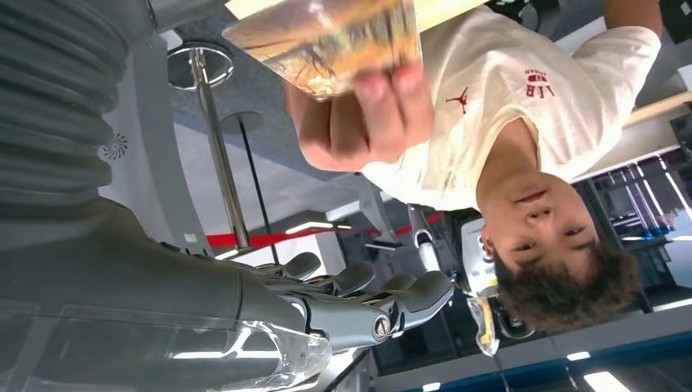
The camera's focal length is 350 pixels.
Could you estimate how far the spot at pixel 619,86 is from the camera?
Answer: 0.628 m
Taking depth into account, what's the distance between the spot at pixel 619,86 and the spot at pixel 556,97?
Answer: 0.143 m
The spot at pixel 556,97: more than 0.3 m from the lens or not?
Answer: yes
